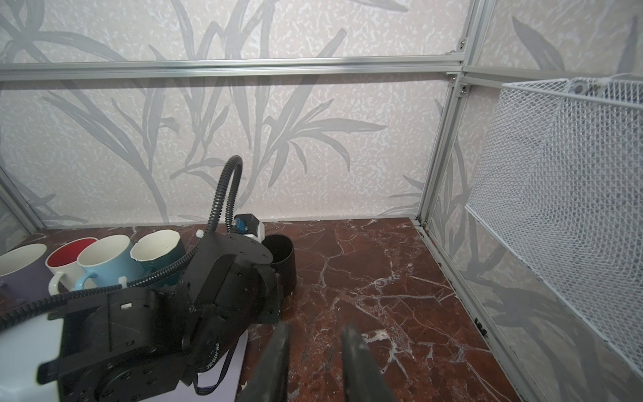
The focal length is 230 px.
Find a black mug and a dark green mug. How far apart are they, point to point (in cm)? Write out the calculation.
Black mug: pixel (278, 243), depth ≈ 48.5 cm
Dark green mug: pixel (159, 249), depth ≈ 45.3 cm
Offset in the image plane ≈ 23.2 cm
Depth offset = 48.5 − 45.3 = 3.2 cm
Total distance = √(offset in the image plane² + depth offset²) = √(23.2² + 3.2²) = 23.4 cm
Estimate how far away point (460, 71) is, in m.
0.502
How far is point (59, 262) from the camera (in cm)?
47.0
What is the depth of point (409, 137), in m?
0.611
